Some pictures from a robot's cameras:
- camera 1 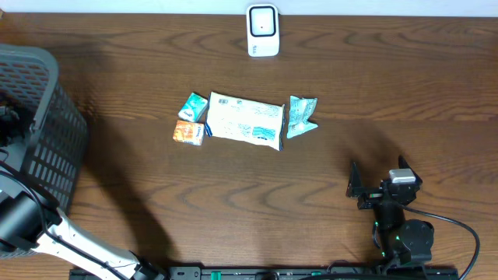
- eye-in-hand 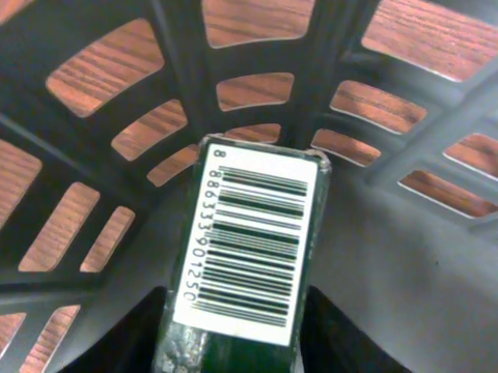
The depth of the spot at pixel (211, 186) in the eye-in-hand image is 2.4in.
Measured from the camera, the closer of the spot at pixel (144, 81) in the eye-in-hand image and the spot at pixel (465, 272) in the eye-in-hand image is the spot at pixel (144, 81) in the eye-in-hand image.
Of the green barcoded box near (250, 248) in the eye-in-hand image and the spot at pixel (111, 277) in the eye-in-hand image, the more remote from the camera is the spot at pixel (111, 277) in the eye-in-hand image.
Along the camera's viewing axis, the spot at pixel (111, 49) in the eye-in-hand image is 6.3in out.
